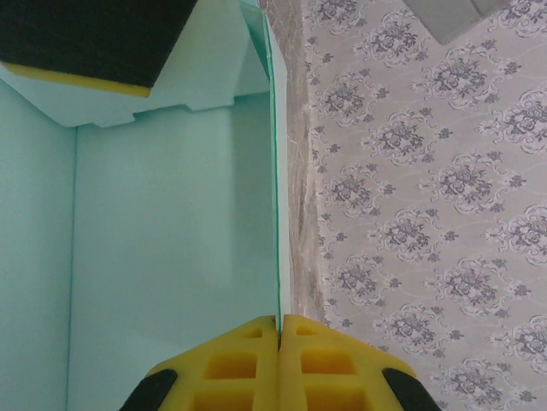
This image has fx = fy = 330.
| which nearer point (39, 18) vs point (302, 87) | Point (39, 18) |
| point (532, 44) range from camera | 32.7 centimetres |
| point (26, 20) camera distance | 7.3 centimetres |
| depth diff point (223, 117) - point (222, 372) | 7.5 centimetres |
| viewer distance to point (94, 294) | 14.8 centimetres |
| point (39, 18) to point (26, 20) dist | 0.3 centimetres |
